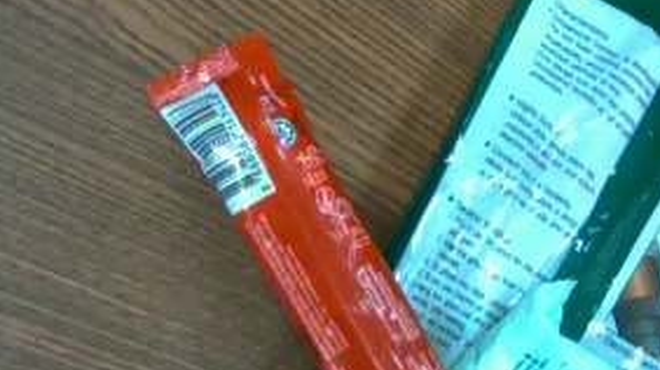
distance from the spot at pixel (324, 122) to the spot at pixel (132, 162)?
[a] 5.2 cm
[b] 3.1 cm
[a] 5.2 cm
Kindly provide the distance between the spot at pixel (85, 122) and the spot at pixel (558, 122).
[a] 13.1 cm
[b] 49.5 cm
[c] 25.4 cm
[a] 13.1 cm
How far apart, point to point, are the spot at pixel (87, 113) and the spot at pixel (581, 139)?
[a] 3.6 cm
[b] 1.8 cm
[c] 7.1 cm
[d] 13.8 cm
[d] 13.8 cm
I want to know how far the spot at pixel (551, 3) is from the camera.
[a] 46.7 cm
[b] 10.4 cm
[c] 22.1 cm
[c] 22.1 cm
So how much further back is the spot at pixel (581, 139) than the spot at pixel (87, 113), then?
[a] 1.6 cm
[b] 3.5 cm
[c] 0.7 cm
[b] 3.5 cm
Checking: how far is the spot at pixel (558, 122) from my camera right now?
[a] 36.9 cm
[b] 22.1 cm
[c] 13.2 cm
[b] 22.1 cm
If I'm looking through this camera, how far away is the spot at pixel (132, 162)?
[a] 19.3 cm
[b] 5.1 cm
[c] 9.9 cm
[a] 19.3 cm
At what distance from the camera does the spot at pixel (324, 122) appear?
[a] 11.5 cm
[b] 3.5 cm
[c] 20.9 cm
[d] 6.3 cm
[c] 20.9 cm
